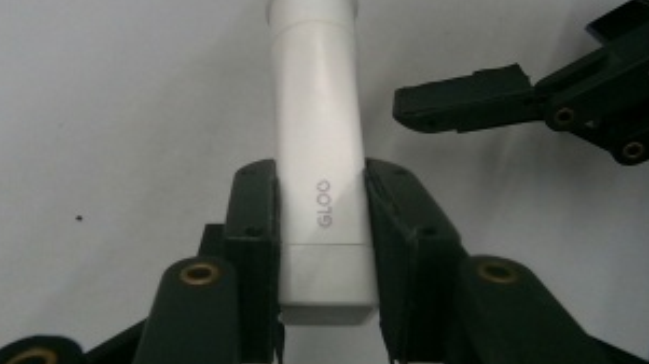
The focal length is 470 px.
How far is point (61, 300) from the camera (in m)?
0.150
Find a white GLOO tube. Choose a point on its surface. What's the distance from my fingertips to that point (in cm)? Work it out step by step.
Where the fingertips would meet: pixel (311, 203), depth: about 11.4 cm
White GLOO tube: pixel (326, 285), depth: about 8.1 cm
Ahead = object depth - fingertip depth = 8.1 - 11.4 = -3.3 cm
Right of the fingertips: about 0.0 cm
Down from the fingertips: about 1.2 cm
Straight-line distance = sqrt(ahead^2 + right^2 + down^2) = sqrt((-3.3)^2 + 0.0^2 + 1.2^2) = 3.5 cm
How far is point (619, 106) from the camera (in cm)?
13.1
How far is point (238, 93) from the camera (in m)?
0.198
